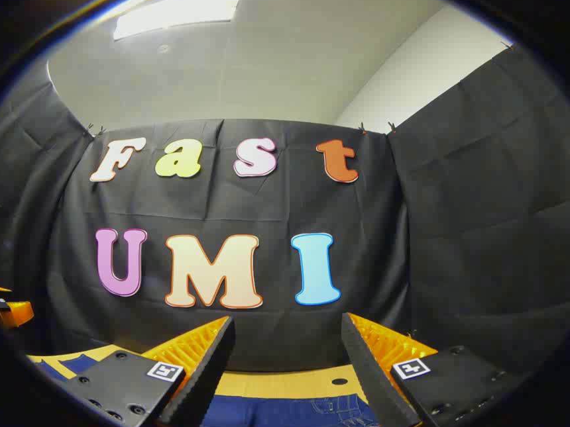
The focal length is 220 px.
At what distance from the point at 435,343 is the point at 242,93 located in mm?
2395

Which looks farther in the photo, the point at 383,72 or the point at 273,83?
the point at 273,83

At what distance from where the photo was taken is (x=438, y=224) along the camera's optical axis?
0.704 meters

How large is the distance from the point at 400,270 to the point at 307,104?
1.830 meters

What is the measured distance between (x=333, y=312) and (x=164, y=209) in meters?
0.737

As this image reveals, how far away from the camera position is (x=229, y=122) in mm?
880

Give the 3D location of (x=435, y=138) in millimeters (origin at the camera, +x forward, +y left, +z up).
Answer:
(727, -676, 402)

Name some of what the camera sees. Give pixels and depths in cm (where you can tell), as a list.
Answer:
- bright ceiling light panel (177,9)
- pale room wall (289,79): 148.3 cm

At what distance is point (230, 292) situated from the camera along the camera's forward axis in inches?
24.54

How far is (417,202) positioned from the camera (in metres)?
0.819

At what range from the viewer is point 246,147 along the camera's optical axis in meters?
0.853

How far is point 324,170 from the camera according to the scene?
2.845 ft

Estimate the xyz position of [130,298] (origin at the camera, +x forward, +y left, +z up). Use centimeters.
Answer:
(56.2, 57.0, -34.1)

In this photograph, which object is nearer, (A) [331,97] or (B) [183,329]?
(B) [183,329]

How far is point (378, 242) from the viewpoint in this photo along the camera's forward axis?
76.4cm

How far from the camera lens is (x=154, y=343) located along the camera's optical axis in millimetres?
526

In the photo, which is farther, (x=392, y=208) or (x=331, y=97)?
(x=331, y=97)

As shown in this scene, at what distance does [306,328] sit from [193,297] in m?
0.396
